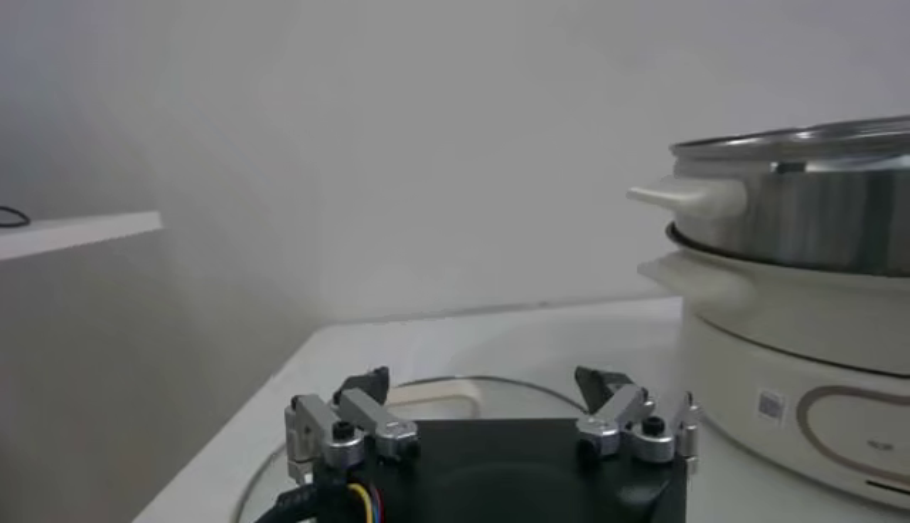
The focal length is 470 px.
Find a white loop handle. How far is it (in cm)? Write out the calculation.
Position in the image: (700, 198)
Endpoints: (627, 194), (745, 200)
Apparent span = sqrt((745 - 627)**2 + (200 - 194)**2) = 118 px
Real span ~ 8.2 cm
Depth = focal length * real span / apparent span = 470 * 8.2 / 118 = 32.7 cm
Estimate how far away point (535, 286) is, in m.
0.690
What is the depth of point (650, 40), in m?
0.601
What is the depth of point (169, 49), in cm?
63.7
